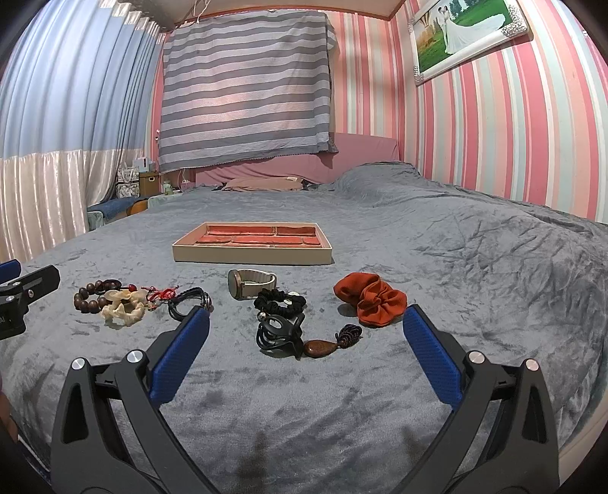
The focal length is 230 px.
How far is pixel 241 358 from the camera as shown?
0.720 ft

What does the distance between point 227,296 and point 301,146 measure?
195.7 centimetres

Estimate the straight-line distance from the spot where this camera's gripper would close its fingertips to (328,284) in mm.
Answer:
257

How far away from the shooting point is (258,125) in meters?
1.961

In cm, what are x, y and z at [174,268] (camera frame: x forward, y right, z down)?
(41.4, -25.5, 5.2)

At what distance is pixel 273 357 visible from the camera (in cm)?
22.7

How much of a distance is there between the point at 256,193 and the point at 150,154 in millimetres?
1619

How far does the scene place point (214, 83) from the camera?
179.7cm

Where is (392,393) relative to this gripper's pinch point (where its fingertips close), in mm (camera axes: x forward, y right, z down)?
(43, 81, 104)

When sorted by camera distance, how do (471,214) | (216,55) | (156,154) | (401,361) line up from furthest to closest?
(156,154) → (216,55) → (471,214) → (401,361)

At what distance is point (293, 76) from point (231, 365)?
2324mm

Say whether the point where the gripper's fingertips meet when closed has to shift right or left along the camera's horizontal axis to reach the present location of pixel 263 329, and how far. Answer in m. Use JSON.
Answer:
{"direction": "left", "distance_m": 0.045}

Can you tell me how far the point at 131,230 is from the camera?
684 millimetres

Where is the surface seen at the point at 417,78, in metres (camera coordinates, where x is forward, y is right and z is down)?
(1.512, 0.994, -1.426)

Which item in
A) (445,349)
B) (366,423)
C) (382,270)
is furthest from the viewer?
(382,270)

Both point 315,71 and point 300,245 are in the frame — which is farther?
point 315,71

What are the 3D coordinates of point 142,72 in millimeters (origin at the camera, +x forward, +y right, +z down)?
(1574, -1750, -1843)

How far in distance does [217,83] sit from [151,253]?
2.114m

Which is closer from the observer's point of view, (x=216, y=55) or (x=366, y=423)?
(x=366, y=423)

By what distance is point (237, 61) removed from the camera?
1.735 m

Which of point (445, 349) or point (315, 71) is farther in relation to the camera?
point (315, 71)

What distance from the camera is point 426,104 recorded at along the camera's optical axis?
1.507m

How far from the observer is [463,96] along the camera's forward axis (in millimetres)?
1046

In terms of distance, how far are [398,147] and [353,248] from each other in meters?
2.022

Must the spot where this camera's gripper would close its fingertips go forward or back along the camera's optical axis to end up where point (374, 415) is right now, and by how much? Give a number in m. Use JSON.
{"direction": "forward", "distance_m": 0.022}

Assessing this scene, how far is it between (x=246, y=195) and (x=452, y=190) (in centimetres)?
128.1

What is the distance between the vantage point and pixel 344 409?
160 mm
